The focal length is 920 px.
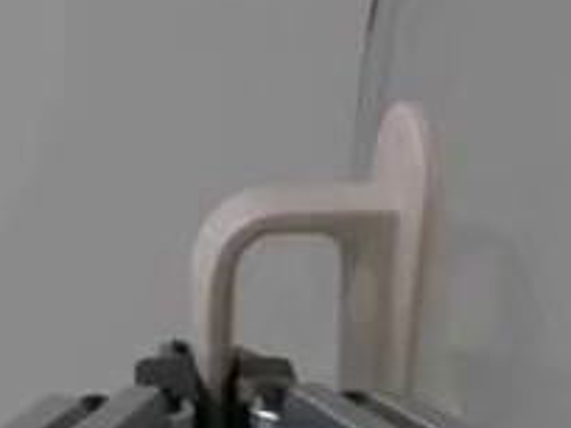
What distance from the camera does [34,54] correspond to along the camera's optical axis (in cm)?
50.1

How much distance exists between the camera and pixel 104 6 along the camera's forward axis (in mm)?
498

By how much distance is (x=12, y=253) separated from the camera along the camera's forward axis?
537 mm

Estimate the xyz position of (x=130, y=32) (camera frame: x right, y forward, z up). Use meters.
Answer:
(-0.088, 0.504, 0.102)

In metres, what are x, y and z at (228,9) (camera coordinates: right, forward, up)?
(-0.033, 0.507, 0.114)

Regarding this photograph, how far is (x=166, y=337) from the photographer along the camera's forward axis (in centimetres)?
56.6

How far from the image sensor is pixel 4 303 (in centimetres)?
54.7

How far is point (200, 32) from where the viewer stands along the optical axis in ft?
1.672

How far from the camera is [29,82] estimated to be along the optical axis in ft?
1.658

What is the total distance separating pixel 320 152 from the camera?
54.0cm

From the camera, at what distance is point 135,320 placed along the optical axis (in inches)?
22.08
